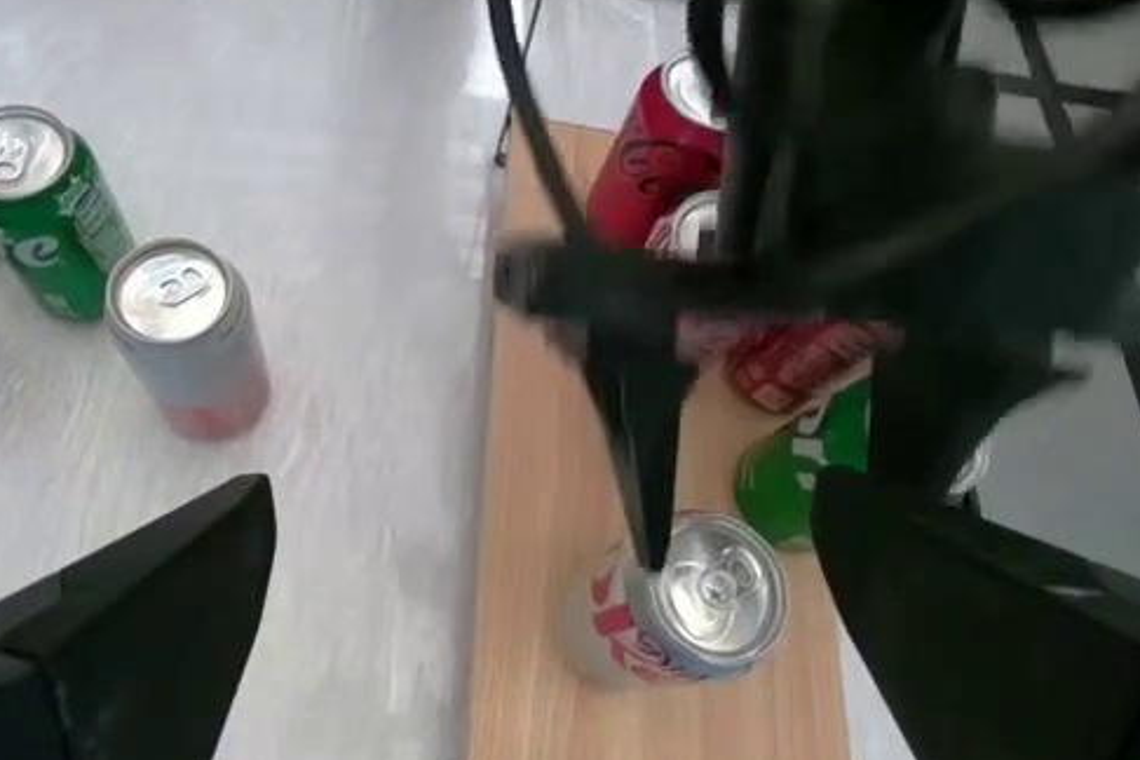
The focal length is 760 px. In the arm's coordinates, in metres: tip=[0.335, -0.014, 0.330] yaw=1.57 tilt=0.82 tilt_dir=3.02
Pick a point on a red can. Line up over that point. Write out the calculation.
Red can: pixel (657, 125)
Going straight down, the gripper lands at: (409, 697)
Gap right in the image ≈ 0.105 m
Gap up in the image ≈ 0.253 m
Image right, in the arm's axes = (cos(yaw), sin(yaw)) = (cos(1.57), sin(1.57)) = (0.001, 1.000)
Image up, in the arm's axes = (-sin(yaw), cos(yaw)) = (-1.000, 0.001)
Move = gap right × image right + gap up × image up = 0.105 × (0.001, 1.000) + 0.253 × (-1.000, 0.001) = (-0.253, 0.105) m
Target = tip + move = (0.335, -0.014) + (-0.253, 0.105) = (0.082, 0.091) m
Length of the move = √((-0.253)² + 0.105²) = 0.274 m
Already lined up (within 0.02 m)? 0.274 ≥ 0.02, so no
